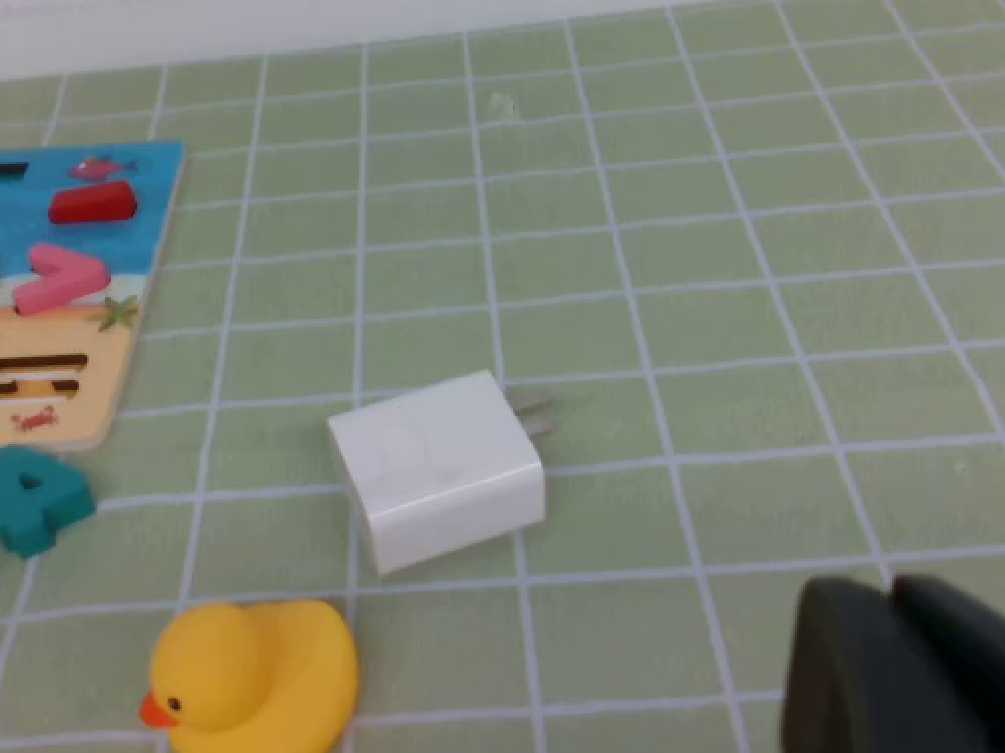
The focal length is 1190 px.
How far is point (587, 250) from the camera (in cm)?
45.0
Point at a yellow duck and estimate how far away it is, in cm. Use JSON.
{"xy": [252, 684], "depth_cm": 28.6}
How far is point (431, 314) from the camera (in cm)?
43.1
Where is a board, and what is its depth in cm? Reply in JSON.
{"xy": [28, 377], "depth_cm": 42.1}
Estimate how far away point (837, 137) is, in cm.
48.7
